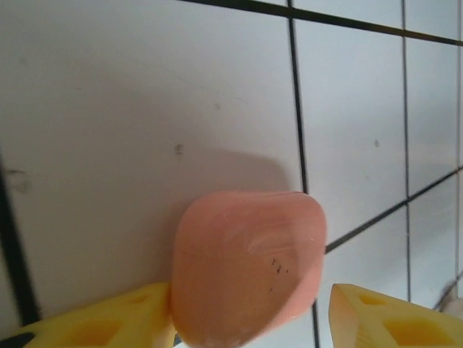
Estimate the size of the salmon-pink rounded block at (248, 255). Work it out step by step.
Physical span ≈ 4.1 cm
Endpoints: (247, 341), (249, 192)
Span in the image = √((249 − 247)² + (341 − 192)²) = 149 px
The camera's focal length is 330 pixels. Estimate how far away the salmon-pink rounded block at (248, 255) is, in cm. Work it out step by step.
Depth = focal length × physical span ÷ span in the image = 330 × 4.1 ÷ 149 = 9.1 cm
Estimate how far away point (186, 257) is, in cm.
8.2
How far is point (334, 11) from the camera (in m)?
0.14
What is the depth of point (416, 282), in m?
0.23
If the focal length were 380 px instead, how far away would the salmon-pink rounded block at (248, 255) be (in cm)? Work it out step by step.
Depth = focal length × physical span ÷ span in the image = 380 × 4.1 ÷ 149 = 10.5 cm
